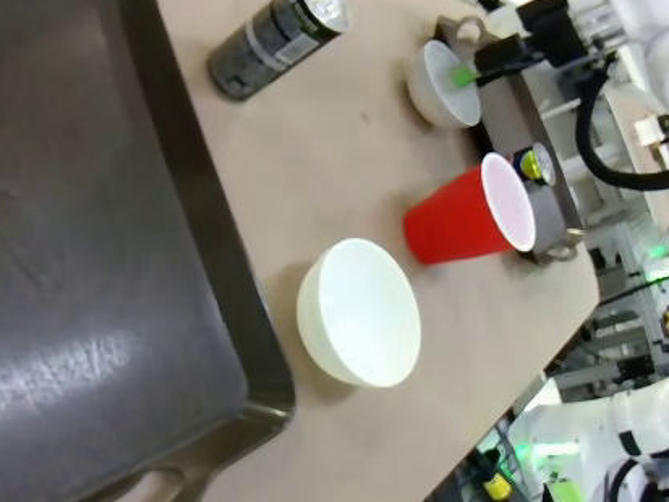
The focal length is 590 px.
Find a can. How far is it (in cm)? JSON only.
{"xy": [306, 13], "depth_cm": 37.1}
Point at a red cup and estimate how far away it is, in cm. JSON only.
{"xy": [477, 216], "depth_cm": 52.4}
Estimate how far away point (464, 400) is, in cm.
59.0
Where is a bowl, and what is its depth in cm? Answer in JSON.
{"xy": [357, 305], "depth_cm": 43.4}
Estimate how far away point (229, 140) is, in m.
0.437
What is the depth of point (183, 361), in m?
0.351
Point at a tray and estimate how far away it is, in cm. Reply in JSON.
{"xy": [59, 337], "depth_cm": 29.0}
